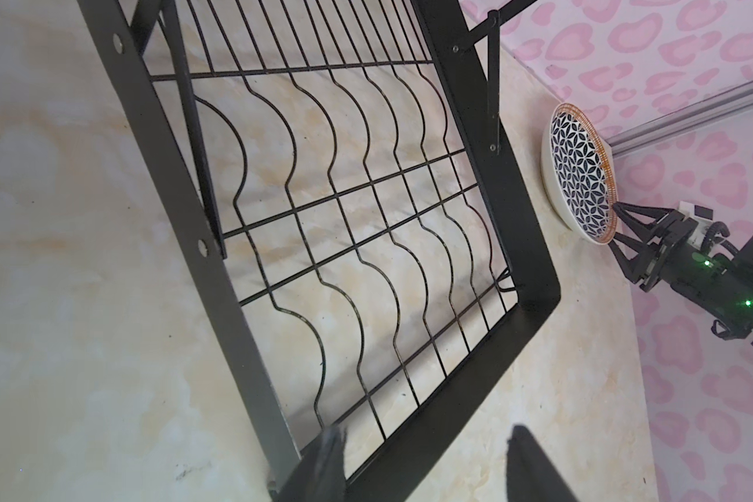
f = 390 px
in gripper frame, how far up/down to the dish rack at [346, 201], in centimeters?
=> down: 2.9 centimeters
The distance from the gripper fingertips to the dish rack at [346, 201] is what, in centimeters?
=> 21.8 centimeters
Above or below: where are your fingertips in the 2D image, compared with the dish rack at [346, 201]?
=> below
